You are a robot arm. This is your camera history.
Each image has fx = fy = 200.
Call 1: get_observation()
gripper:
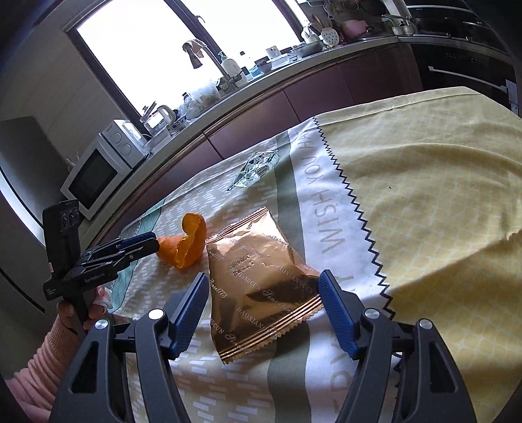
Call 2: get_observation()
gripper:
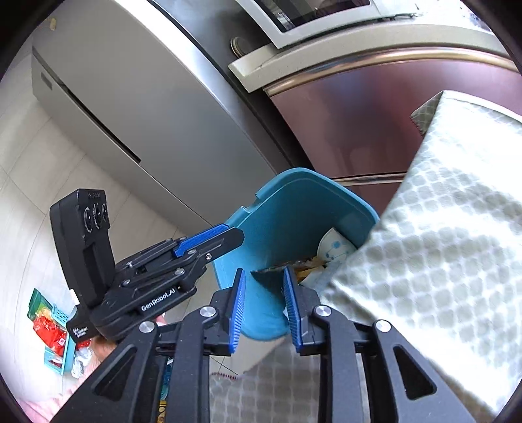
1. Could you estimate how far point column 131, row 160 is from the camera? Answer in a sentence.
Judging by eye, point column 131, row 160 is 24.9 in from the camera.
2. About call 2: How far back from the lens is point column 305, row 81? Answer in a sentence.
Point column 305, row 81 lies at roughly 13.2 in from the camera.
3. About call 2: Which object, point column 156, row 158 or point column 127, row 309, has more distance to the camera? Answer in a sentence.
Of point column 156, row 158 and point column 127, row 309, the more distant from the viewpoint is point column 156, row 158.
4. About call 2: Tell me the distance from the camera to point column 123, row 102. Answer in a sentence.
The distance from the camera to point column 123, row 102 is 15.1 in.
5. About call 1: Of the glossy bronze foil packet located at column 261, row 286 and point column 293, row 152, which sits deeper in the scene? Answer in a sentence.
Between the glossy bronze foil packet located at column 261, row 286 and point column 293, row 152, the one lying at greater depth is point column 293, row 152.
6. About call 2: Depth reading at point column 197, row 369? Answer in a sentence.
The range from the camera to point column 197, row 369 is 1.9 in.
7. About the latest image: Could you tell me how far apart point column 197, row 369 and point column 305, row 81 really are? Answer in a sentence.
The real-world distance between point column 197, row 369 and point column 305, row 81 is approximately 18.3 in.
